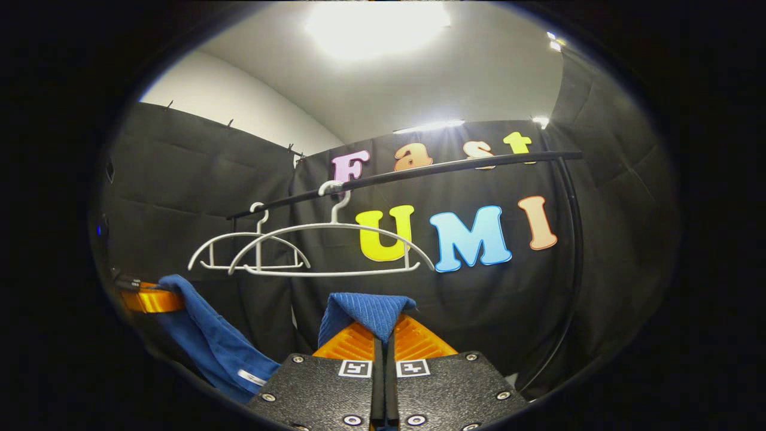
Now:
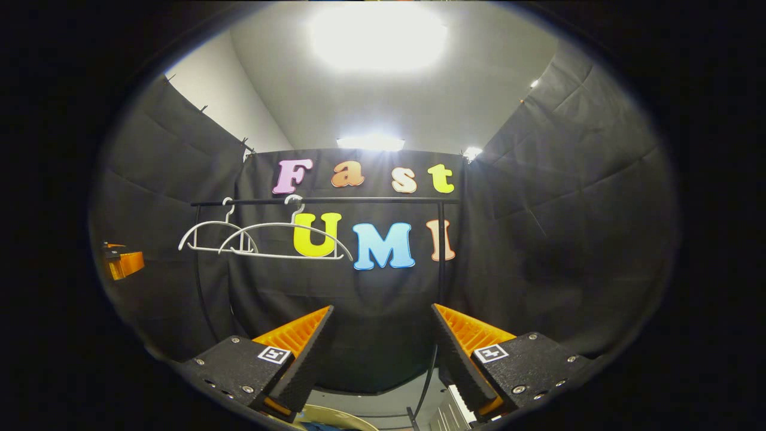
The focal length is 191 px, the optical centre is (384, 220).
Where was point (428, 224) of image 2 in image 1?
[521, 203]
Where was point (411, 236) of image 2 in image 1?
[503, 222]
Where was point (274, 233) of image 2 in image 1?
[335, 238]
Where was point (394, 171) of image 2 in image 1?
[465, 146]
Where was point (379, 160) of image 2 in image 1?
[444, 138]
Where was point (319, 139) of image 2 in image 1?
[372, 132]
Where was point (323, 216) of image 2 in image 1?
[392, 212]
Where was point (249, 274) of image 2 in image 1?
[312, 285]
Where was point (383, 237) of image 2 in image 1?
[468, 227]
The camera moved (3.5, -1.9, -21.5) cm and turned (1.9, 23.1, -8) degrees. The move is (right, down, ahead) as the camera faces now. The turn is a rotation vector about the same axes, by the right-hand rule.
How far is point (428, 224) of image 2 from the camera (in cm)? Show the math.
In image 1: (521, 203)
Lens distortion: too large to triangulate
Depth by eye ≈ 116.4 cm
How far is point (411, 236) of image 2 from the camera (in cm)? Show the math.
In image 1: (503, 222)
Lens distortion: too large to triangulate
Depth by eye ≈ 112.1 cm
